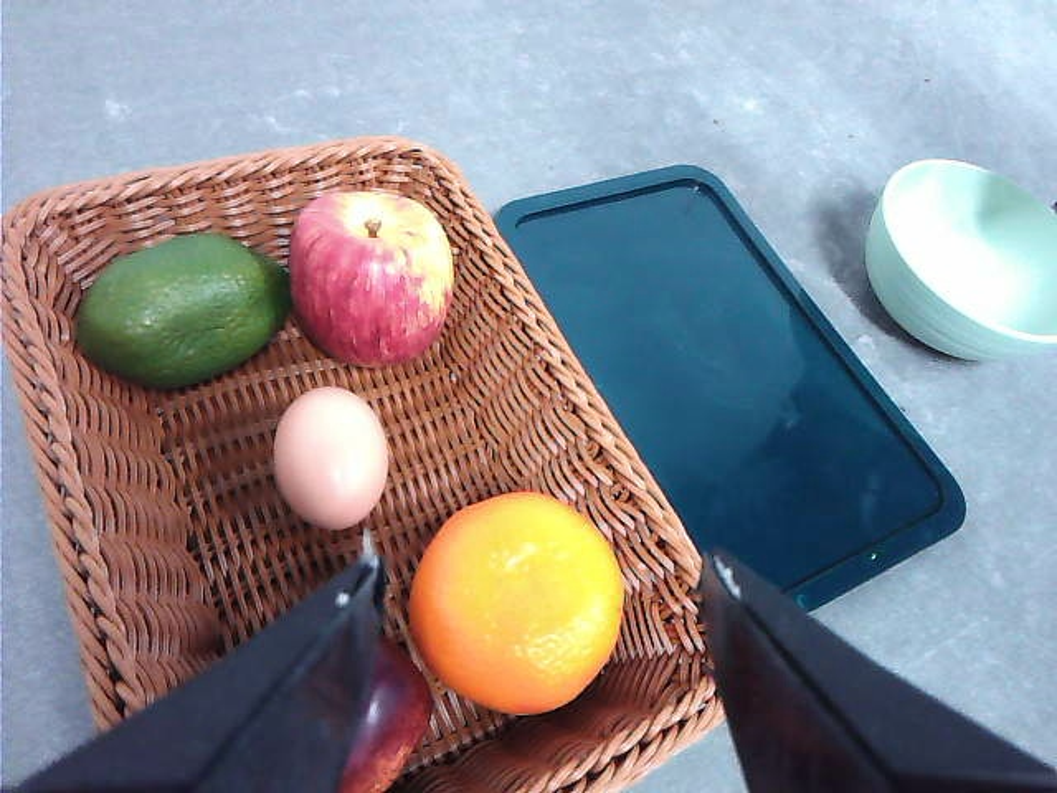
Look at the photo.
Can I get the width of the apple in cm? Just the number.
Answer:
6.7
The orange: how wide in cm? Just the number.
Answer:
7.5
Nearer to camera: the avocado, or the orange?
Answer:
orange
